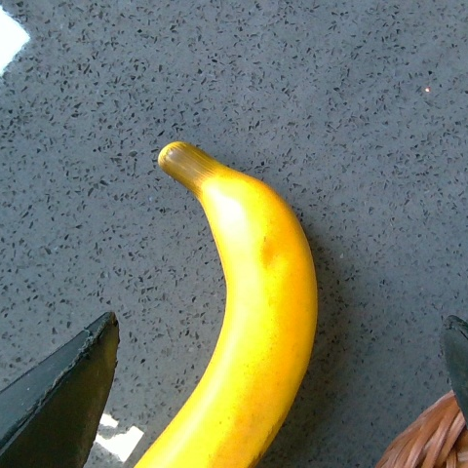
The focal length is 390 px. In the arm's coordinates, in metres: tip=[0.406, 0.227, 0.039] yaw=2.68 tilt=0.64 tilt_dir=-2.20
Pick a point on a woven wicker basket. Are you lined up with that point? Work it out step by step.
Woven wicker basket: at (437, 441)
Spot straight below the gripper: (250, 310)
Offset right in the picture ~ 0.060 m
Offset up in the picture ~ -0.042 m
Picture right, in the arm's axes = (cos(yaw), sin(yaw)) = (cos(2.68), sin(2.68)) = (-0.895, 0.445)
Picture up, in the arm's axes = (-sin(yaw), cos(yaw)) = (-0.445, -0.895)
Move = offset right * picture right + offset up * picture up = 0.060 * (-0.895, 0.445) + (-0.042) * (-0.445, -0.895) = (-0.035, 0.064) m
Goal = tip + move = (0.406, 0.227) + (-0.035, 0.064) = (0.371, 0.291) m
Length of the move = sqrt((-0.035)**2 + 0.064**2) = 0.073 m
Lined up (within 0.02 m)? 0.073 >= 0.02, so no
